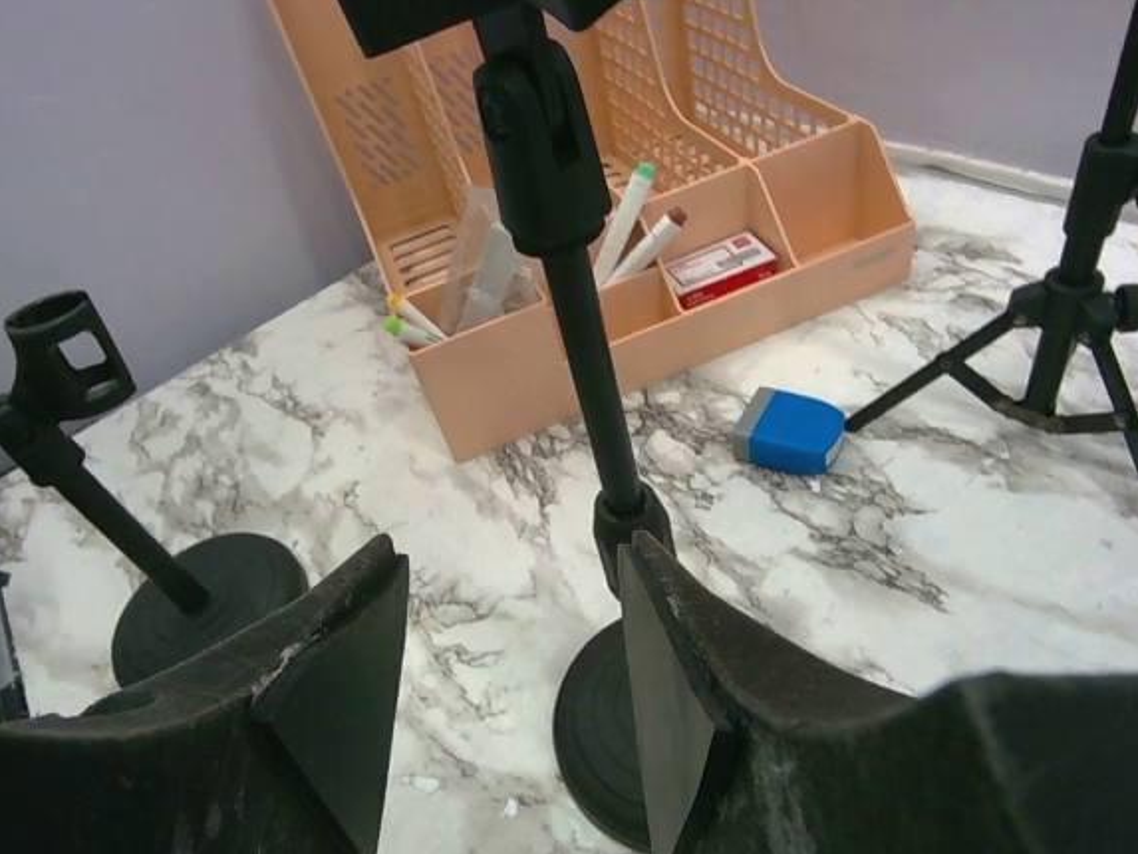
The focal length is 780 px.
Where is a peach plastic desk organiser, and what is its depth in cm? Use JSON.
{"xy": [406, 136], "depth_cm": 66.4}
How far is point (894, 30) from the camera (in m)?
0.599
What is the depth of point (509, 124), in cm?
15.0
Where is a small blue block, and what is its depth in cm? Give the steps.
Location: (785, 431)
Endpoints: (740, 420), (840, 445)
Size in the image = sqrt((840 - 740)**2 + (445 - 420)**2) = 103 px
Physical size ~ 5.4 cm
Depth = focal length * physical size / size in the image = 780 * 5.4 / 103 = 40.9 cm
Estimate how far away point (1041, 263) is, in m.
0.495
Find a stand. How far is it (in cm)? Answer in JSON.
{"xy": [1073, 308], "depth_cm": 33.8}
